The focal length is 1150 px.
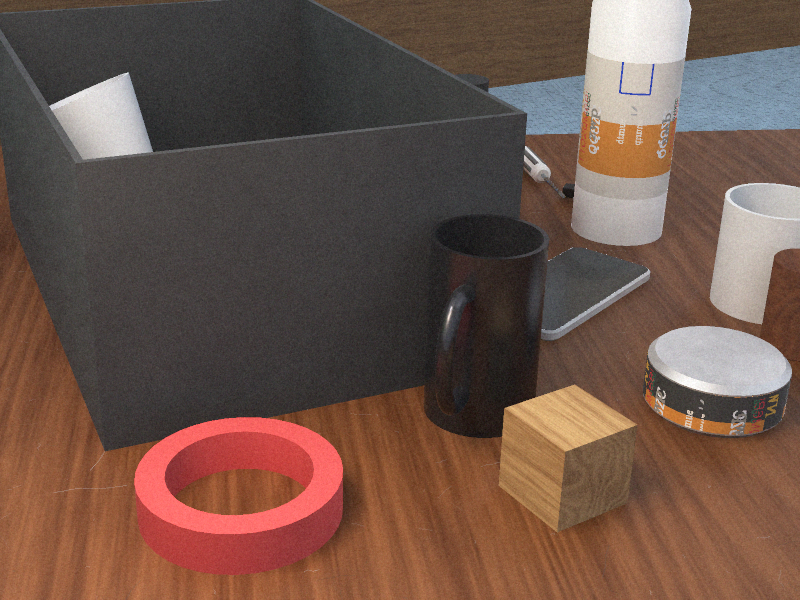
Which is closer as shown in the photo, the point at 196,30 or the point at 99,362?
the point at 99,362

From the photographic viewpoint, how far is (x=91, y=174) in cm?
58.0

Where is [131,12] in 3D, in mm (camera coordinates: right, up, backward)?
(-216, 231, -927)

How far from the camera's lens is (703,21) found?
4.993 m

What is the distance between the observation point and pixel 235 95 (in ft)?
3.253

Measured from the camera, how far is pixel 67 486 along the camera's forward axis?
24.26 inches

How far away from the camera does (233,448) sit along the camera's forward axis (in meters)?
0.629

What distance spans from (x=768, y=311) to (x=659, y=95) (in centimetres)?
20.9

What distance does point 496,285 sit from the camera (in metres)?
0.628

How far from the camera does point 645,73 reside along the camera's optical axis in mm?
879

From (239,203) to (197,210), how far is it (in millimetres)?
23

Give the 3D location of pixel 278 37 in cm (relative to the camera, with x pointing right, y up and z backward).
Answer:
(-10.4, 22.5, -98.7)

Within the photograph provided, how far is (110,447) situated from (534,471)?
9.39 inches

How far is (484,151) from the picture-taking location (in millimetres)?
673

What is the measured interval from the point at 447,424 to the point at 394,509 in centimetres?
8.4

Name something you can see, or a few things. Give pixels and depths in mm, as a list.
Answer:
- cube [566, 456]: 571 mm
- mug [485, 319]: 637 mm

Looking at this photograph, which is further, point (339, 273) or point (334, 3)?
point (334, 3)
